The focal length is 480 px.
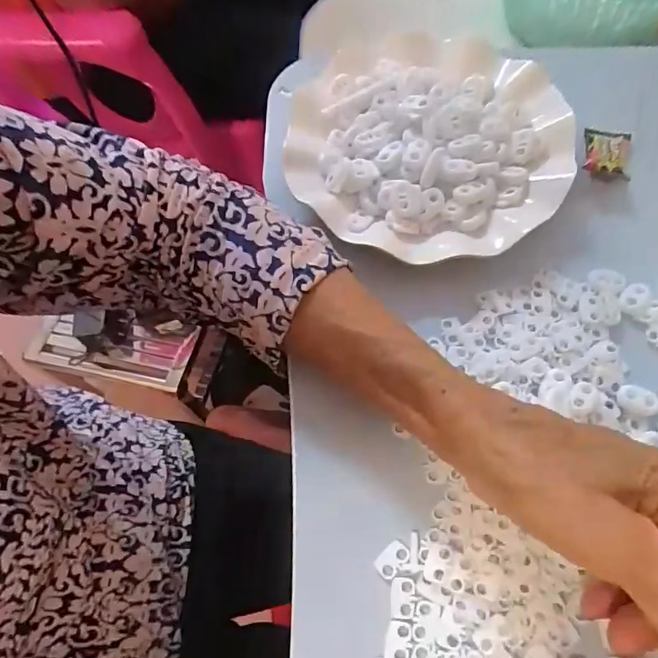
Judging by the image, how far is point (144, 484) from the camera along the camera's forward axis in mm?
374

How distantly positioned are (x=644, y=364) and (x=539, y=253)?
3.52 inches

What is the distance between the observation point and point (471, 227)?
29.8 cm

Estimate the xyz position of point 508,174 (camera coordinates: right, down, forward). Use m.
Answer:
(0.118, -0.100, 0.312)

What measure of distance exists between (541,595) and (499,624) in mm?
25

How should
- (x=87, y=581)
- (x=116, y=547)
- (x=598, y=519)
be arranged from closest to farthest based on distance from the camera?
(x=598, y=519) < (x=87, y=581) < (x=116, y=547)

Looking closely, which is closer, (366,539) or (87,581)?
(366,539)

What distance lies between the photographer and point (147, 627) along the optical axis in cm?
31.9

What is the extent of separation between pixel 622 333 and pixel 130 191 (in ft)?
0.92

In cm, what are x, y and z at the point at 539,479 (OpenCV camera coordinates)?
(7.6, 5.4, 16.3)

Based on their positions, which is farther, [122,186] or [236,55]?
[236,55]

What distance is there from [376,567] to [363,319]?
0.12 metres

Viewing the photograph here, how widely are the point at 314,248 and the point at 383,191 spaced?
0.272 ft

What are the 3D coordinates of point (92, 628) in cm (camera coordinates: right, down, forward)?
(-14.3, 18.3, 29.4)

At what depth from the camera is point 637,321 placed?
0.897 ft

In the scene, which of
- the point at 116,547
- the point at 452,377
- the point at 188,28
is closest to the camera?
the point at 452,377

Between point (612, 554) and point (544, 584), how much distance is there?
0.269ft

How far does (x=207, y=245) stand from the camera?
26.7 cm

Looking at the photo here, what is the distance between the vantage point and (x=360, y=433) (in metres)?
0.26

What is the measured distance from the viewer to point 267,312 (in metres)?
0.25

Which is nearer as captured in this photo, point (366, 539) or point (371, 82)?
point (366, 539)

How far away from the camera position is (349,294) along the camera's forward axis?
0.788 ft

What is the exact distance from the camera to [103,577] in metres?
0.32
